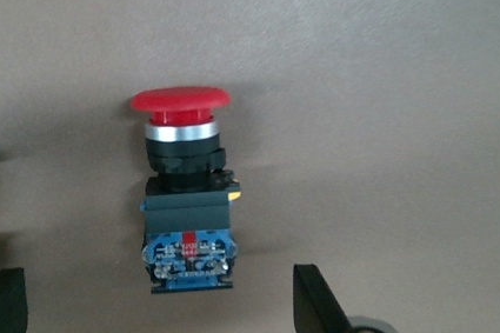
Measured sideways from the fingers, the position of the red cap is 0.5 centimetres right.
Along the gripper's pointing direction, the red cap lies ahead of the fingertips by 1.1 centimetres.
